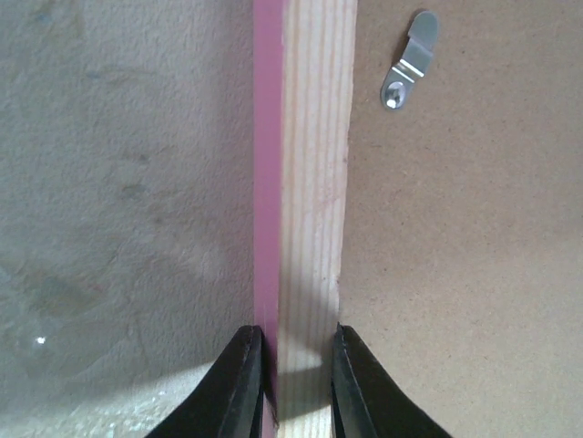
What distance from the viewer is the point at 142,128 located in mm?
76

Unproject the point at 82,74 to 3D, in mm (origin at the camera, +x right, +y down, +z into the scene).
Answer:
(-42, -29, 70)

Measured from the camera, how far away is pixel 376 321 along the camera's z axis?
0.119m

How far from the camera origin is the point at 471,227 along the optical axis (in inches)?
4.98

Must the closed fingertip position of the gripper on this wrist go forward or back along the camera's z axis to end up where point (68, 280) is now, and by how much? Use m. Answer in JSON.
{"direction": "back", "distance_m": 0.017}

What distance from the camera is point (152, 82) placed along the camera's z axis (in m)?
0.075

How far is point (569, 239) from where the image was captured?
0.490 feet

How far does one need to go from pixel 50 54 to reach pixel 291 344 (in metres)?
0.075

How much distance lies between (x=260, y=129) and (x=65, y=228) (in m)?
0.047

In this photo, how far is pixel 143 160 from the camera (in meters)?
0.078

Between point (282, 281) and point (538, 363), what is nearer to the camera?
point (282, 281)

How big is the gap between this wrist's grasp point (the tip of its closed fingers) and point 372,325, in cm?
3.4

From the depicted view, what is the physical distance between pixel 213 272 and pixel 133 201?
0.026 meters

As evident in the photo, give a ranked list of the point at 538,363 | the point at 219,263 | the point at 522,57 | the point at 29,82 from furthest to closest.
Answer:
1. the point at 538,363
2. the point at 522,57
3. the point at 219,263
4. the point at 29,82

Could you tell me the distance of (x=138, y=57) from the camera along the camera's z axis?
73mm

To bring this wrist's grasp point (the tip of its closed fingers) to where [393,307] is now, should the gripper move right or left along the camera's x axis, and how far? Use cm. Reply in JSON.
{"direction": "right", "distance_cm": 3.3}

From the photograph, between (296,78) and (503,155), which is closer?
(296,78)

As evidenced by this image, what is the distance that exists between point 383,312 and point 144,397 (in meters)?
0.076

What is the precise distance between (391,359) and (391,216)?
53 mm

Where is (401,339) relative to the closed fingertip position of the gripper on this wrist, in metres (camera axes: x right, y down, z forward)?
(0.037, 0.009, 0.031)

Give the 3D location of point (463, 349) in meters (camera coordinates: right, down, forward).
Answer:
(0.069, 0.052, 0.143)

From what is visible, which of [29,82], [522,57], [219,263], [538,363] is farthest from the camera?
[538,363]

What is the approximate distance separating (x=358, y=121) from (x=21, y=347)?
0.323 ft

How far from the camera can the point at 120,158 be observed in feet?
0.250

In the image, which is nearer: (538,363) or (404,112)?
(404,112)

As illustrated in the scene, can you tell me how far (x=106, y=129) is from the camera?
0.074 meters

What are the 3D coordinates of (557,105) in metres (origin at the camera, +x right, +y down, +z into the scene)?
(0.096, -0.042, 0.128)
